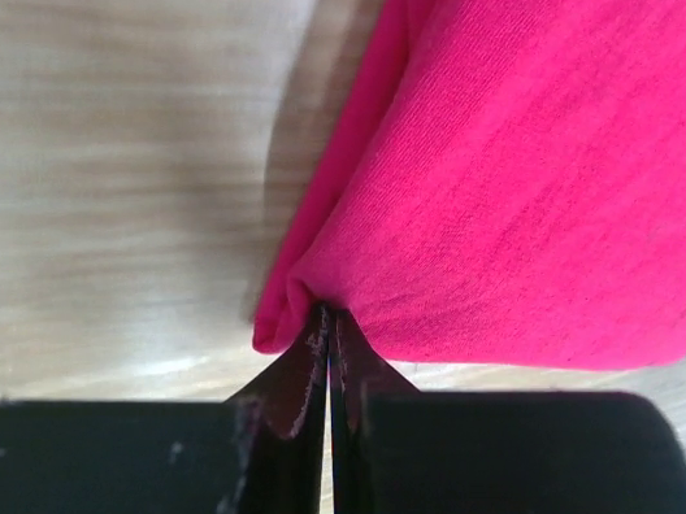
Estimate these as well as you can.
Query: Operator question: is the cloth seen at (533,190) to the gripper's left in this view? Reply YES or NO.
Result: NO
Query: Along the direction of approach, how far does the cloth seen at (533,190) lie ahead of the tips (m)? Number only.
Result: 0.026
